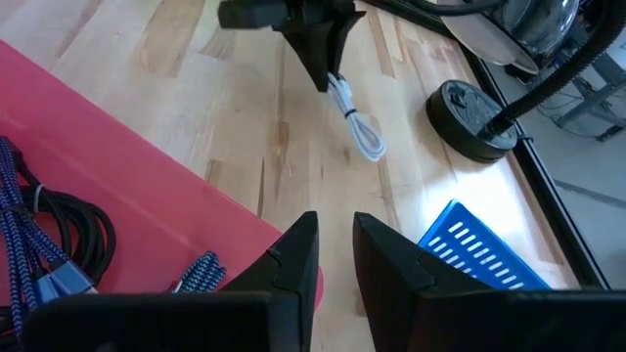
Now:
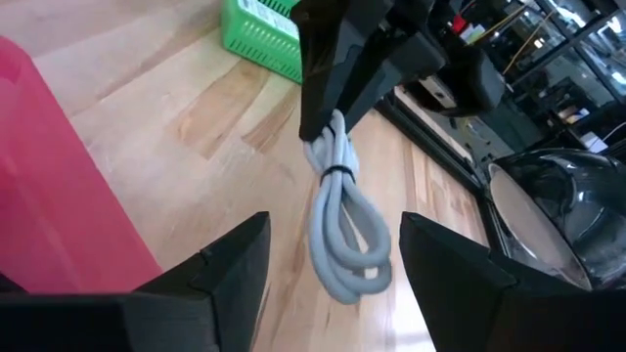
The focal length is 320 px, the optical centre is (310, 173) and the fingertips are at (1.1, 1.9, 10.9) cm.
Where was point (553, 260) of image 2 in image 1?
[507, 59]
